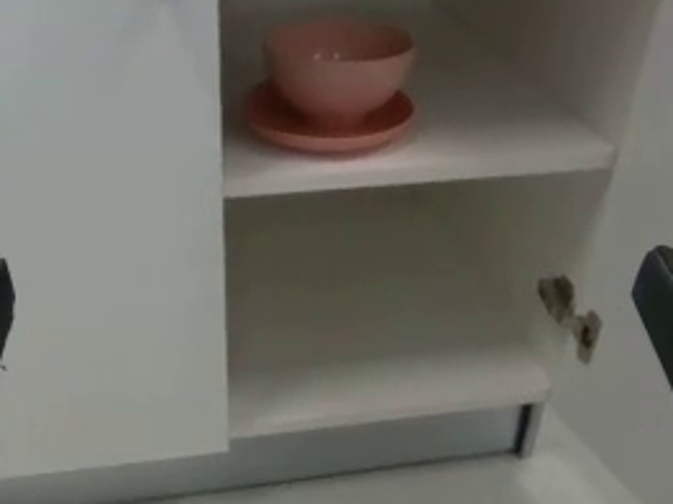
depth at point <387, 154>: 818 millimeters
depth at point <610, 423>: 885 millimeters
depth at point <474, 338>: 1027 millimeters
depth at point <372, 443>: 986 millimeters
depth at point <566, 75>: 892 millimeters
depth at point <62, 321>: 751 millimeters
